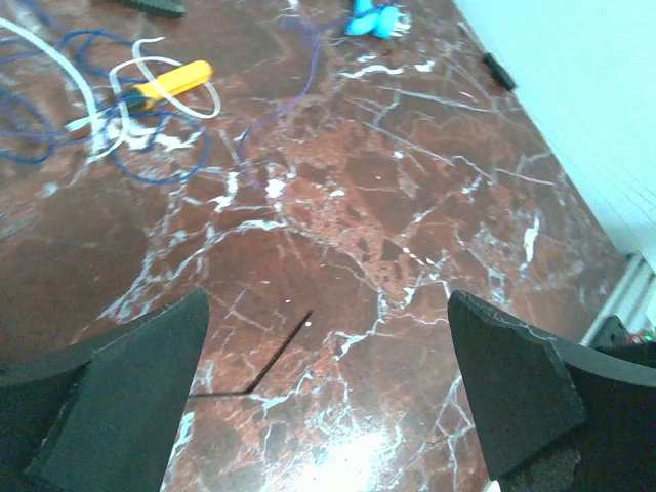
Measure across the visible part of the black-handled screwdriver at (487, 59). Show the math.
True size ≈ 14.7 cm
Opposite edges: (458, 23), (512, 90)
Size in pixels = √((512 − 458)² + (90 − 23)²) = 86 px
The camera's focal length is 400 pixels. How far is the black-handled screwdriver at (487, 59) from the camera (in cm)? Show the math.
Depth = focal length × true size / size in pixels = 400 × 14.7 / 86 = 68.4 cm
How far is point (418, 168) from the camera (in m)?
0.470
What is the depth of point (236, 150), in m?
0.352
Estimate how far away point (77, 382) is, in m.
0.073
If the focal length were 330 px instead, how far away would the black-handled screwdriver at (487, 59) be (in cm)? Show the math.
Depth = focal length × true size / size in pixels = 330 × 14.7 / 86 = 56.4 cm
